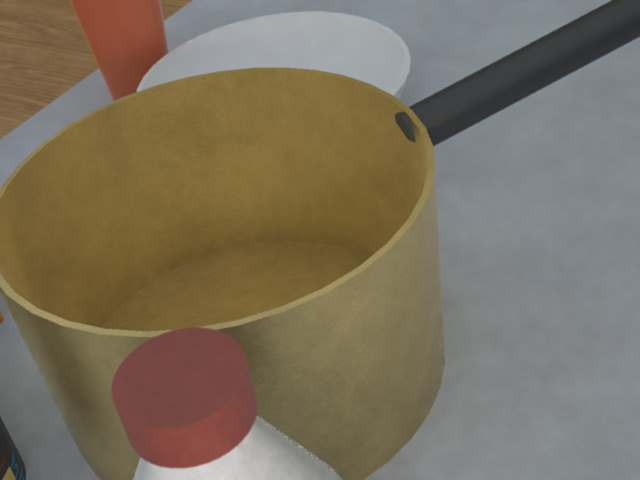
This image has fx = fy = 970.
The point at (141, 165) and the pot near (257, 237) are 9 cm apart.
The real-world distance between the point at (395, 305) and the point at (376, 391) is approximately 4 cm.
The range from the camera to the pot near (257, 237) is 57 cm.
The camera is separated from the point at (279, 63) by 72 cm.
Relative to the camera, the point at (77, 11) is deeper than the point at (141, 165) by 15 cm.
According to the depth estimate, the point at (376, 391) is 41 cm from the camera.
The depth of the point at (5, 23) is 268 cm.
